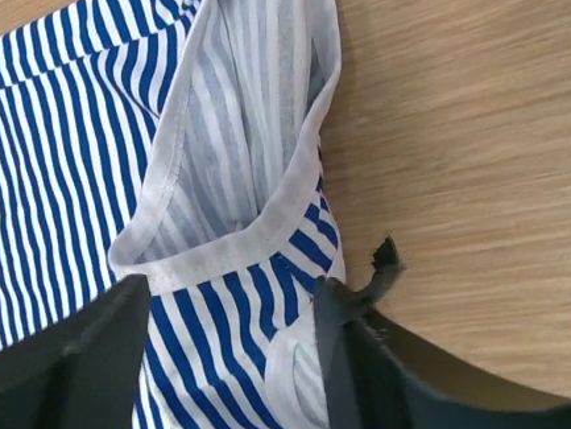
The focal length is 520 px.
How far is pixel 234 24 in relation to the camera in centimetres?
19.1

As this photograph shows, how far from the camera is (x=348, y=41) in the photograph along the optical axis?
0.192 m

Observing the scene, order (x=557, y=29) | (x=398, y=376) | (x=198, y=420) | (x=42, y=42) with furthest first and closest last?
(x=42, y=42), (x=198, y=420), (x=557, y=29), (x=398, y=376)

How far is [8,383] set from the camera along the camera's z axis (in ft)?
0.218

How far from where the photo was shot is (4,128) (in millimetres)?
255

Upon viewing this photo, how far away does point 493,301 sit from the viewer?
18.4cm

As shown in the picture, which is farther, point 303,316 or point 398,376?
point 303,316

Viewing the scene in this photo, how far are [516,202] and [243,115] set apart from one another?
0.100 metres

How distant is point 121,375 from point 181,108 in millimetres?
108

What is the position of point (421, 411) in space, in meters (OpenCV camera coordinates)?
(0.017, 0.025, 0.068)

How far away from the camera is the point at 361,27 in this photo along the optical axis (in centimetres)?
18.9

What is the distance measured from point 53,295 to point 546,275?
0.221 metres

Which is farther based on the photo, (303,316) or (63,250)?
(63,250)

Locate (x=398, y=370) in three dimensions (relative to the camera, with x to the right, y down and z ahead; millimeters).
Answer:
(18, 25, 82)

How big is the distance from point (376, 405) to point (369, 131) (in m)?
0.122

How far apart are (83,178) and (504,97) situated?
18.1 cm

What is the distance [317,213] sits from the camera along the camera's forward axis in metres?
0.173

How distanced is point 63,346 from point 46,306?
0.194m

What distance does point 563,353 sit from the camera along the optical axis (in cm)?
17.8

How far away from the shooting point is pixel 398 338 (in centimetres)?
9.9

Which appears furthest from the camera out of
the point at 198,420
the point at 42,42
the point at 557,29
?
the point at 42,42

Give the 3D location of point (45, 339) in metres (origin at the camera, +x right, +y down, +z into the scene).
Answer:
(-0.044, 0.023, 0.090)
